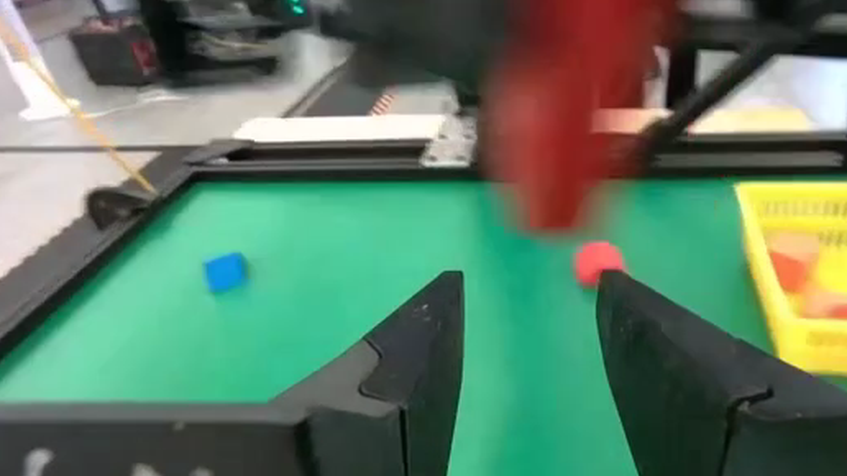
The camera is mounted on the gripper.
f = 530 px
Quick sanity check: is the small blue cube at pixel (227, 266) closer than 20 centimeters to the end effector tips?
no
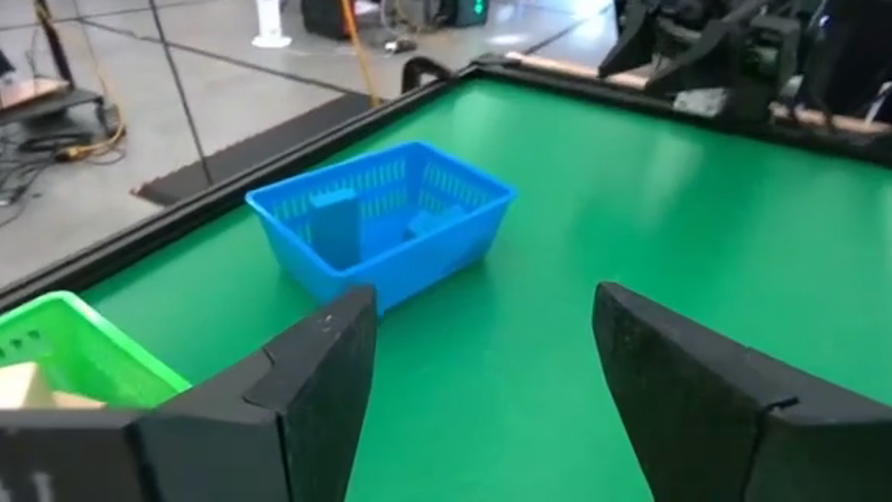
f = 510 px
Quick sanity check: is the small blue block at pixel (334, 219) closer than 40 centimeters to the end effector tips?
yes
